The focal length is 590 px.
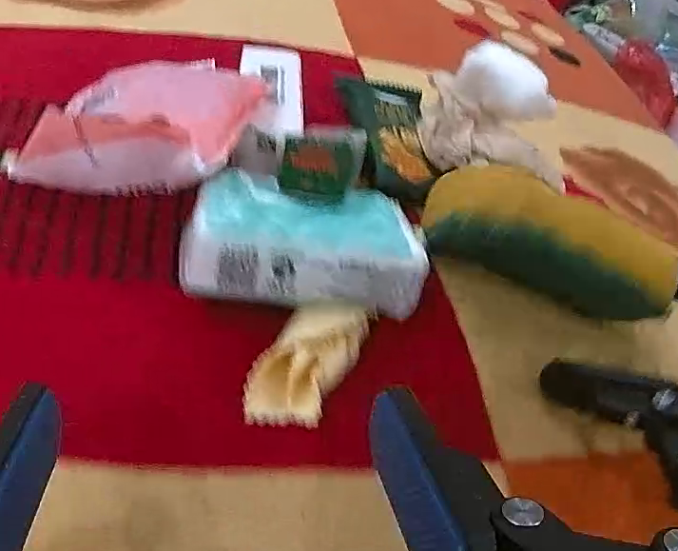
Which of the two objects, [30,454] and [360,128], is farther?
[360,128]

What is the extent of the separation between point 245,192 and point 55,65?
15.8cm

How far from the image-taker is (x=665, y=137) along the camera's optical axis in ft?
1.471

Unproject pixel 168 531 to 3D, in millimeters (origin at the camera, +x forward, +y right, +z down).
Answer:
(141, -43, 69)

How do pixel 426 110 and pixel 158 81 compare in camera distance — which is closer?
pixel 158 81

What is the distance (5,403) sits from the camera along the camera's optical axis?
14.7cm

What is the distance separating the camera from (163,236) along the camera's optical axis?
208mm

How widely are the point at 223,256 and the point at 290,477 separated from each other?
68mm

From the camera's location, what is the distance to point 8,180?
202 millimetres

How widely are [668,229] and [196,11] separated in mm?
334

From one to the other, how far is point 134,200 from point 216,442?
104 millimetres

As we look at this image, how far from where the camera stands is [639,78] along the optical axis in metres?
1.761

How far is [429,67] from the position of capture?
374mm

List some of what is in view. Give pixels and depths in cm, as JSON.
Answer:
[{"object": "pink packet", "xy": [143, 123], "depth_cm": 18.2}, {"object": "small green box", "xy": [322, 165], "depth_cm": 19.5}, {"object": "patterned blanket", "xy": [126, 326], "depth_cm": 17.8}, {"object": "white box", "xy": [276, 85], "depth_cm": 24.7}, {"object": "yellow wrapper", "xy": [304, 361], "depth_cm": 17.6}, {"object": "teal tissue pack", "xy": [304, 242], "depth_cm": 17.8}]

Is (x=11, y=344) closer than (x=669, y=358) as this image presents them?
Yes

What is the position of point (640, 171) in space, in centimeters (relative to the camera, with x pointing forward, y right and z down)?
(37.6, 21.9, -7.0)

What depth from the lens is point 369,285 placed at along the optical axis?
0.186m

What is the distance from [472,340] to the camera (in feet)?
0.729
